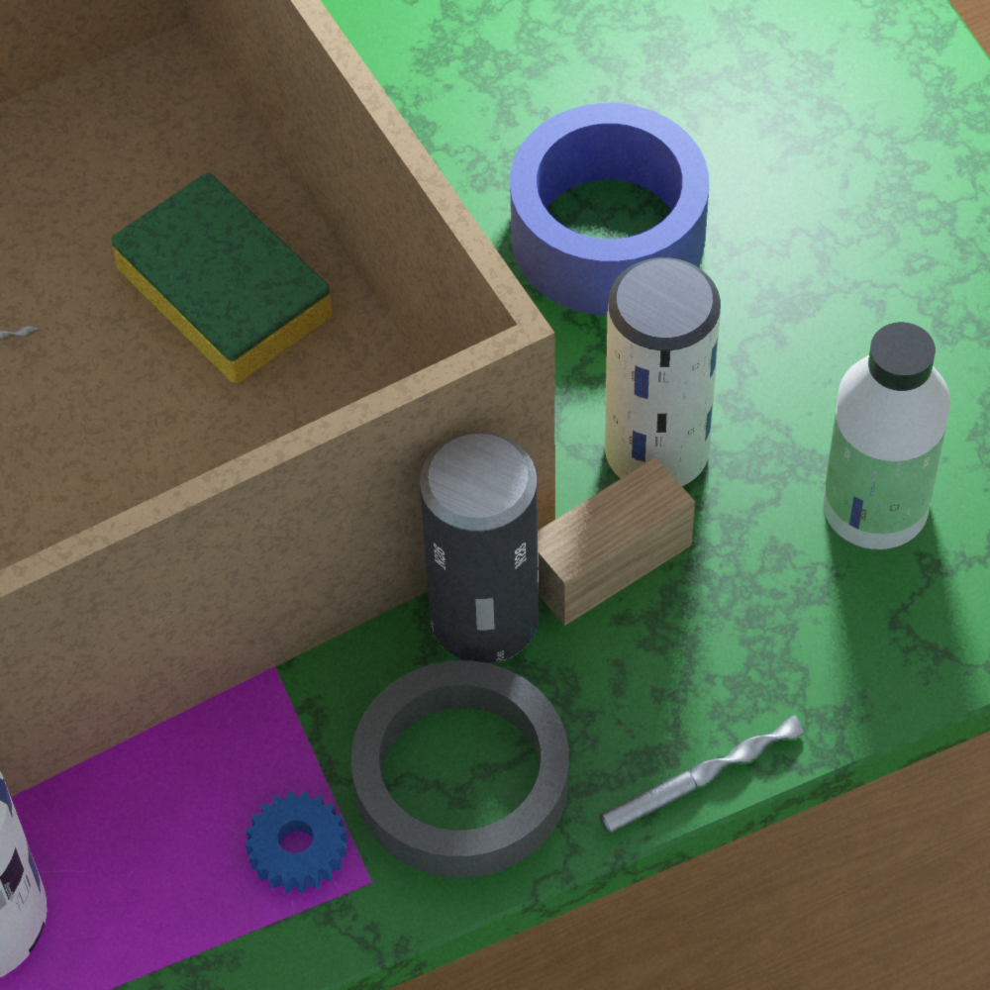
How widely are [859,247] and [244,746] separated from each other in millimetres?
429

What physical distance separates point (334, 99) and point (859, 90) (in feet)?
1.080

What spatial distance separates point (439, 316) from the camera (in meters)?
1.432

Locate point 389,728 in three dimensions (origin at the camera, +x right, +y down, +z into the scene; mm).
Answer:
(-50, 110, 1379)

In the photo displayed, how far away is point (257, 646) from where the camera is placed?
1396mm

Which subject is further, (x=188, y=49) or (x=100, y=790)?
(x=188, y=49)

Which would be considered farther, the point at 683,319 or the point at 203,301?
the point at 203,301

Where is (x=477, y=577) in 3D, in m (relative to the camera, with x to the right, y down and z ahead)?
(-0.008, 0.038, 1.343)

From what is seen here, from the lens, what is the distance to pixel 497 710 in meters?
1.399

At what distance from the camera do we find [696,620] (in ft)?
4.689

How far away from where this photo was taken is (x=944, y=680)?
140.9 cm

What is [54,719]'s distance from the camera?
1.350m

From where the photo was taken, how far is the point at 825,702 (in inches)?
55.27

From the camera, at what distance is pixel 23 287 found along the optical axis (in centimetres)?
153.9

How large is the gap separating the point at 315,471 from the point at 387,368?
8.49 inches

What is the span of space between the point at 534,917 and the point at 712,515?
0.229 metres

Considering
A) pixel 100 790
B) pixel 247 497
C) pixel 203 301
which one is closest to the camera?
pixel 247 497
